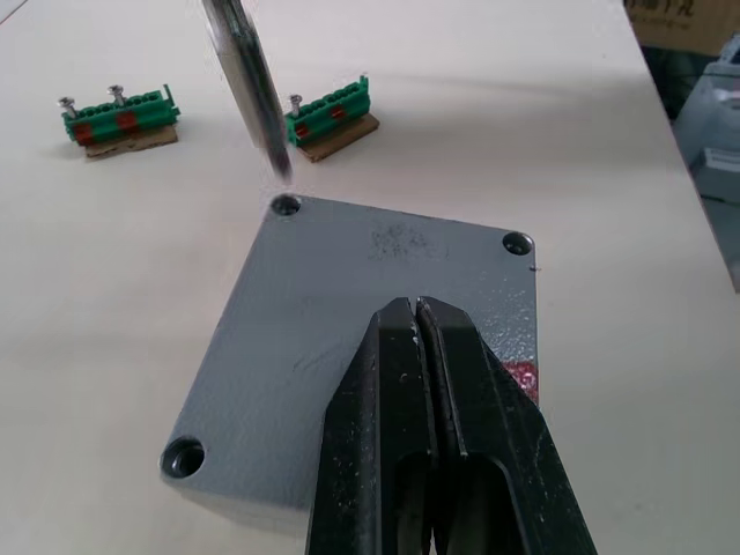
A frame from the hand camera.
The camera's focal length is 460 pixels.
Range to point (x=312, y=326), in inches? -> The depth is 4.0 inches.
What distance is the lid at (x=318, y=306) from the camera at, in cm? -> Around 10.5 centimetres.
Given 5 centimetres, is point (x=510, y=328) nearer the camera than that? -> no
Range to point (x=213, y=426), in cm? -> Roughly 8.8 centimetres.
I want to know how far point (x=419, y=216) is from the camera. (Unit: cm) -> About 12.2 centimetres from the camera.
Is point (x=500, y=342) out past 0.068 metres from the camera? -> yes
